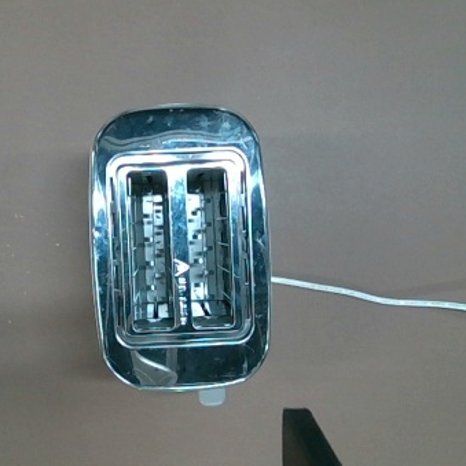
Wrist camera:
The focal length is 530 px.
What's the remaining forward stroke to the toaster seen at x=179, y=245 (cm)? 30
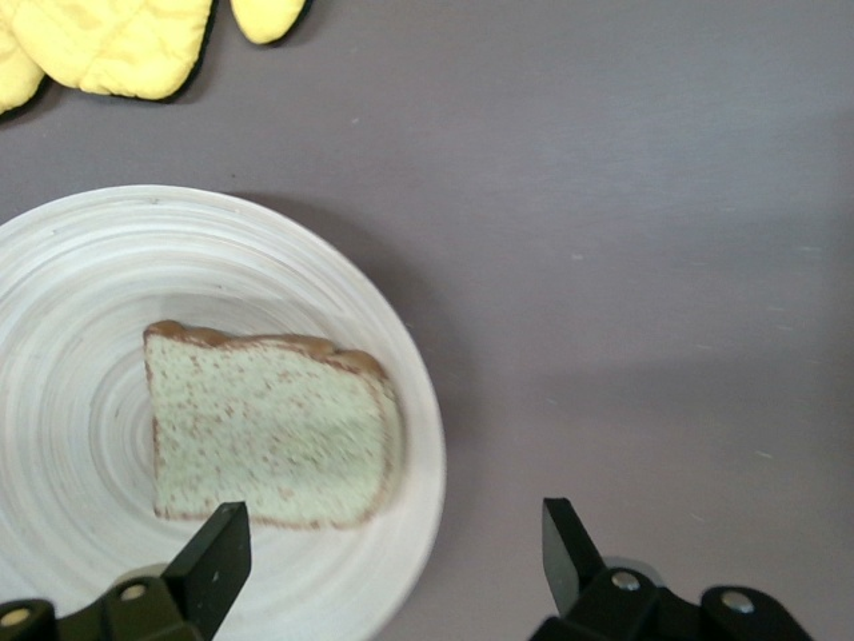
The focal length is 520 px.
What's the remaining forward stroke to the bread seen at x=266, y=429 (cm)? 12
